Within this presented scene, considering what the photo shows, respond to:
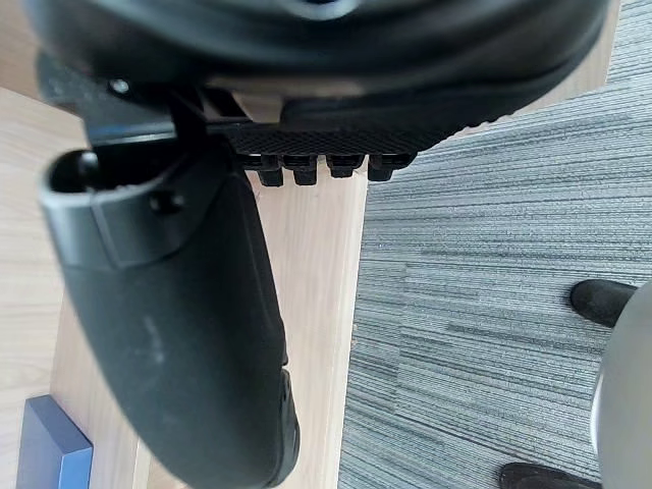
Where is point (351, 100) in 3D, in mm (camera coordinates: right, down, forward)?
(3, -25, 52)

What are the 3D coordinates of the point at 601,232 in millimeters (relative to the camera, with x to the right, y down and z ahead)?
(430, -23, 488)

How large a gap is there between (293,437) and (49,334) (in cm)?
64.2

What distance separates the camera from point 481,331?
1.857ft

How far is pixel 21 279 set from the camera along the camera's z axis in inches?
19.60

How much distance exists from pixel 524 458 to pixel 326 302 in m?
0.45

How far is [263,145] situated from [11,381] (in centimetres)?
69.5

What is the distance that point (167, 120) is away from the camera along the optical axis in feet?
0.16

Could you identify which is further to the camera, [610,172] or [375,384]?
[375,384]

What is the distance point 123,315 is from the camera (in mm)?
50

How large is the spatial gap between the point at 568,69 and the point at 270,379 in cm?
8.6

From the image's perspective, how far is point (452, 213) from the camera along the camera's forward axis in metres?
0.63

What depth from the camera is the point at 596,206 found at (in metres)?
0.50

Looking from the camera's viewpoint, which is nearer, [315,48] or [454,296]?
[315,48]

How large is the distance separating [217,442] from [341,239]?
64.8 cm

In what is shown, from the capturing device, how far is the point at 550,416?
0.49 m

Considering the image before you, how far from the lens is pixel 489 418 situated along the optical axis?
539 millimetres

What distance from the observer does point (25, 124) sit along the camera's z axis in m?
0.50

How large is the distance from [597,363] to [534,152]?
364 mm

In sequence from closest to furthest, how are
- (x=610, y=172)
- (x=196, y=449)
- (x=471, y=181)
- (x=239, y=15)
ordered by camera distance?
(x=239, y=15), (x=196, y=449), (x=610, y=172), (x=471, y=181)

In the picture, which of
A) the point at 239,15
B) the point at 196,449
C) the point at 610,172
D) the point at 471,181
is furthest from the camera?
the point at 471,181

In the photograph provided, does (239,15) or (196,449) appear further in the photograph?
(196,449)

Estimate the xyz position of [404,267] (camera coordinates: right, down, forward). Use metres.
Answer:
(0.158, 0.043, 0.666)
